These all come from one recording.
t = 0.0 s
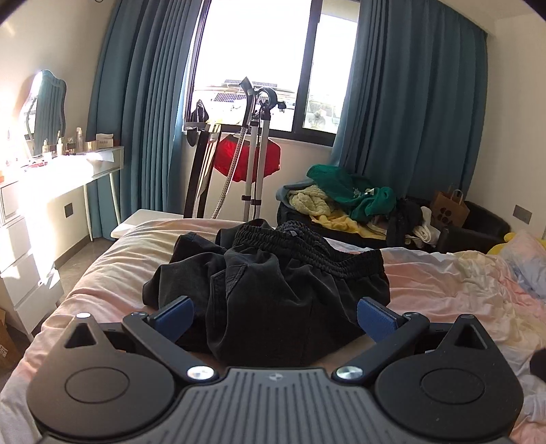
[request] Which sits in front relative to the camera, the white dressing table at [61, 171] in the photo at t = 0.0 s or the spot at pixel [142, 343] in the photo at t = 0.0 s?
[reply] The spot at pixel [142, 343] in the photo at t = 0.0 s
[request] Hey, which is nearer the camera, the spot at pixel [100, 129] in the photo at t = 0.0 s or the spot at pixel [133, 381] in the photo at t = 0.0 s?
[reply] The spot at pixel [133, 381] in the photo at t = 0.0 s
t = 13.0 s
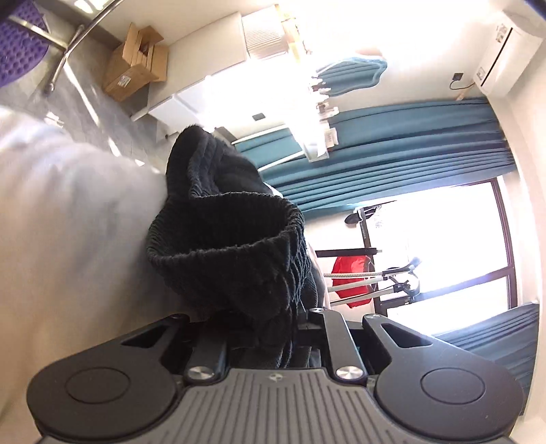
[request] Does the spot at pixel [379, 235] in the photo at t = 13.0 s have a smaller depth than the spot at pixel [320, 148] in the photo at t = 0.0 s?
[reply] No
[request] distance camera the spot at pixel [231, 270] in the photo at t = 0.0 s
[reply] 0.40m
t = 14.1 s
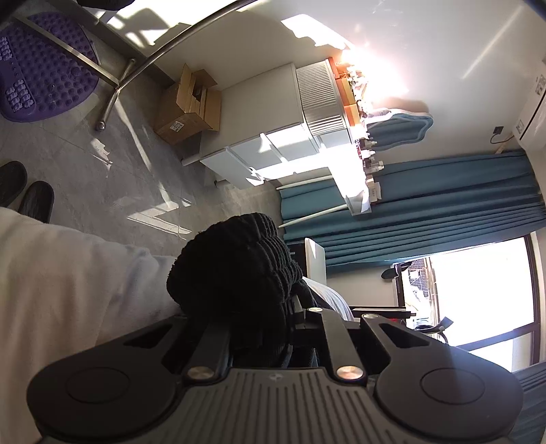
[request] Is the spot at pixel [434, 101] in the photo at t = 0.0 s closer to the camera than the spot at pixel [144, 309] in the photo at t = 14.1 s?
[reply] No
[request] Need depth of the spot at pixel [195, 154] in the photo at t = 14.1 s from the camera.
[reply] 1.25m
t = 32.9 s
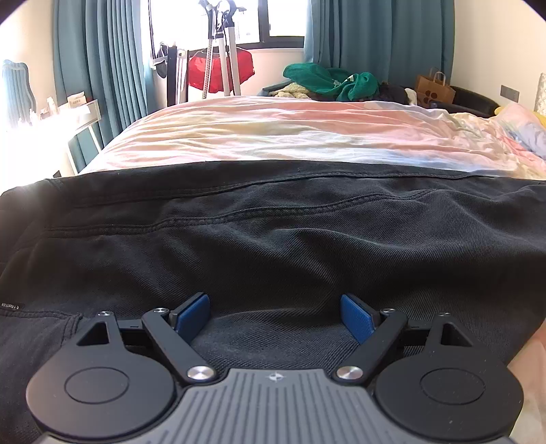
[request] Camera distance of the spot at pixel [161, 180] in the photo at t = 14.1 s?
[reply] 1.10m
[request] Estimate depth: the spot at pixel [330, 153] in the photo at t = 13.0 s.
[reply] 2.07m
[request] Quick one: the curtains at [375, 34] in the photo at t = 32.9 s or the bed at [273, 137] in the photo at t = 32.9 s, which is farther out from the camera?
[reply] The curtains
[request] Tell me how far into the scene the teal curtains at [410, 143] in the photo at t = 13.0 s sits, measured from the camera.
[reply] 1.91m
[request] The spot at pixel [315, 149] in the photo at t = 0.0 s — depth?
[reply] 1.90m
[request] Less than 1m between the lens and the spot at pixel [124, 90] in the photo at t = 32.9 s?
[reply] No
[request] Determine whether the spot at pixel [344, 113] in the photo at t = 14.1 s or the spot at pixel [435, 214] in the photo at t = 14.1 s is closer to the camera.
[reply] The spot at pixel [344, 113] in the photo at t = 14.1 s
